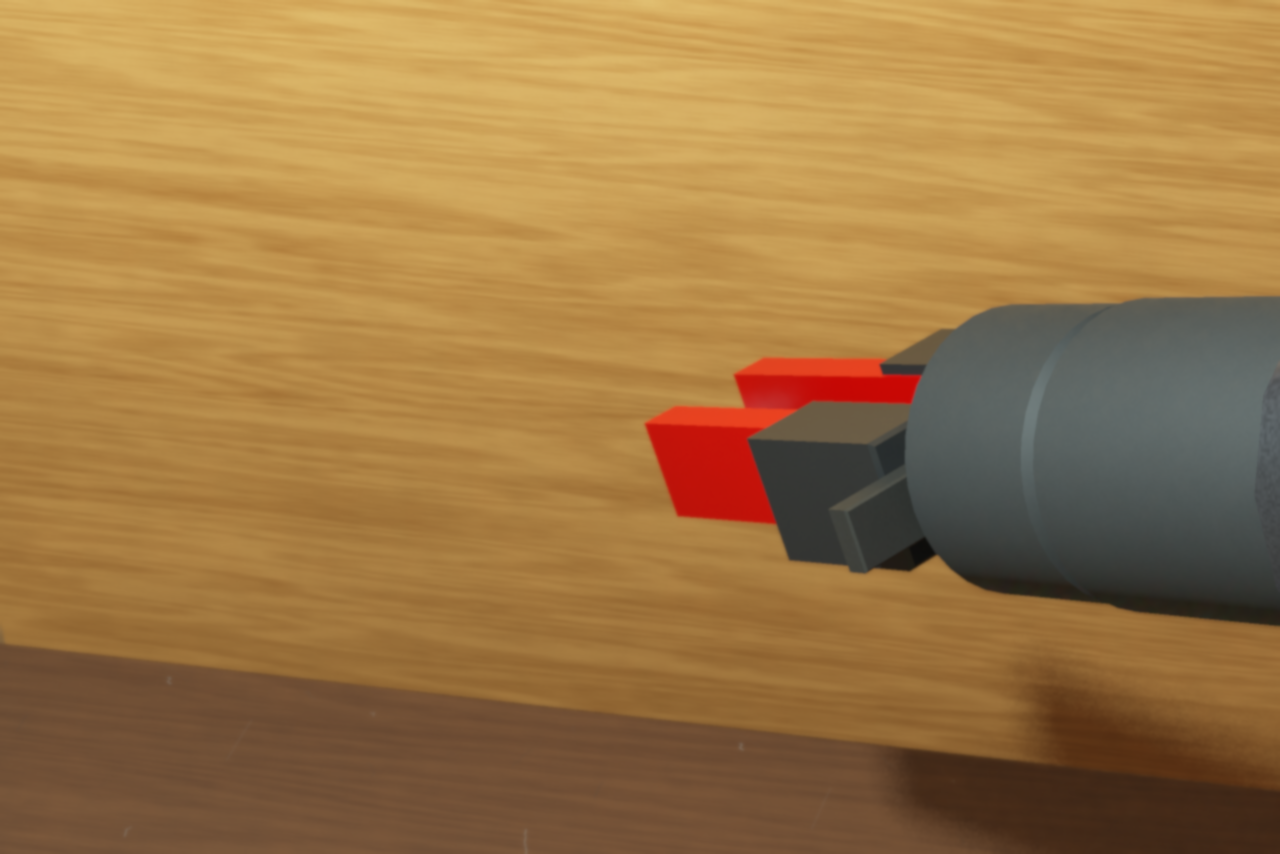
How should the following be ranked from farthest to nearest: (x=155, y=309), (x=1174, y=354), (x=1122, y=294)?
(x=155, y=309), (x=1122, y=294), (x=1174, y=354)

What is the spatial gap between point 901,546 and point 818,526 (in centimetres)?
3.3

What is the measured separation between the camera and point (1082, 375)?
626mm

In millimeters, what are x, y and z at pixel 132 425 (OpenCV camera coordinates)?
(-158, 0, 1014)

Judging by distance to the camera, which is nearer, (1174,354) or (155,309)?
(1174,354)

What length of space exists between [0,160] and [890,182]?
0.26 m

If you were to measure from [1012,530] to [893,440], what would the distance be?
0.131 feet

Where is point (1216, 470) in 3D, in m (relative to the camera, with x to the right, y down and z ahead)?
(0.105, 0.008, 0.591)

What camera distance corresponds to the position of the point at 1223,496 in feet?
1.94

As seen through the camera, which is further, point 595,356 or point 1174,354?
point 595,356

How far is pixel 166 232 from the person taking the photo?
3.112 ft

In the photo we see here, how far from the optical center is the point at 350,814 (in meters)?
0.97

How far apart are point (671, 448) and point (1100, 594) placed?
0.463ft

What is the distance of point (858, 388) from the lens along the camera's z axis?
0.73 metres

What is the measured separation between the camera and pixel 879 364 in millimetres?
723

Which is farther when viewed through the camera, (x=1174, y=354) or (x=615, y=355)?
(x=615, y=355)

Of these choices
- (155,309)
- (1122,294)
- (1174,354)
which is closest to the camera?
(1174,354)

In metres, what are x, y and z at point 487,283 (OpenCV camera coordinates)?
(-0.044, -0.042, 0.945)

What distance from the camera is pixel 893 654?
3.422ft

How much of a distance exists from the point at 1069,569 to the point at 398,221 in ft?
1.13

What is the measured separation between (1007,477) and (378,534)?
1.399ft

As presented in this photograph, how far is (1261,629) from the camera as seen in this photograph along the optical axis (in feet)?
3.31

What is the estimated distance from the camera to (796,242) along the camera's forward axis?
36.05 inches
